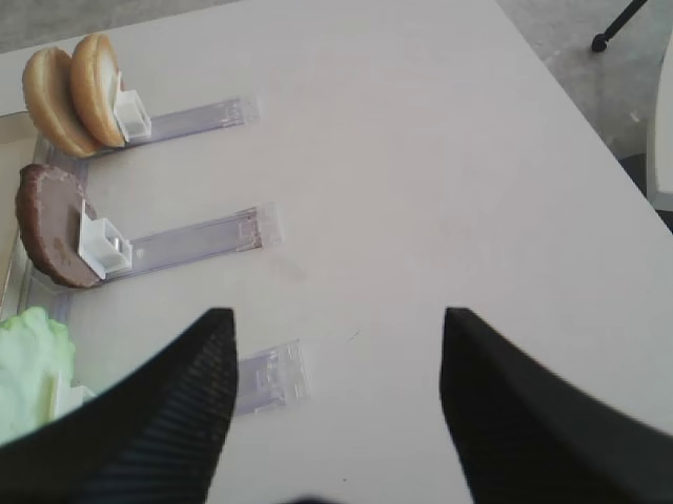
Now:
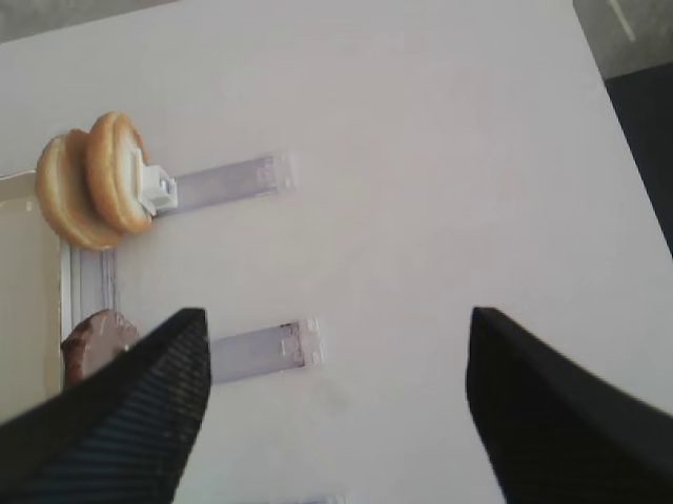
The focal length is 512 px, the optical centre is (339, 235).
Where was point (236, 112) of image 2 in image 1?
[209, 75]
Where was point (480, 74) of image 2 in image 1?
[416, 36]
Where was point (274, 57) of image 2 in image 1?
[245, 40]
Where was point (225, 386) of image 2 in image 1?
[181, 266]
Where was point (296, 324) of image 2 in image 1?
[253, 211]
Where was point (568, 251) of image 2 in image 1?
[505, 137]
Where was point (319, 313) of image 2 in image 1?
[276, 202]
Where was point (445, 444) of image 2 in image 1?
[402, 294]
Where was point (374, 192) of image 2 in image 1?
[329, 114]
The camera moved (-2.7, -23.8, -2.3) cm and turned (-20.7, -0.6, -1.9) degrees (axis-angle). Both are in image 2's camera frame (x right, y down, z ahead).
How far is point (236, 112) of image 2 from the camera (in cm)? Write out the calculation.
Same point in image 1: (209, 75)
Lens distortion: small
Without the rotation = (209, 75) rotated by (20.7, 0.6, 1.9) degrees = (198, -170)
Shift in y = -170 - 112 = -282 px
Pixels from centre = -170 - 235 = -405 px
Depth = (focal length * move down - pixels from centre * move ahead) / shift = (512 * (-23.8) - (-405) * (-2.3)) / (-282) = (-12185.6 - 931.5) / (-282) = -13117.1 / (-282) = 46.5 cm
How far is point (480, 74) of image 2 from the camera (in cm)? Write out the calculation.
Same point in image 1: (416, 36)
Lens distortion: small
Without the rotation = (416, 36) rotated by (20.7, 0.6, 1.9) degrees = (454, -222)
Shift in y = -222 - 74 = -296 px
Pixels from centre = -222 - 235 = -457 px
Depth = (focal length * move down - pixels from centre * move ahead) / shift = (512 * (-23.8) - (-457) * (-2.3)) / (-296) = (-12185.6 - 1051.1) / (-296) = -13236.7 / (-296) = 44.7 cm
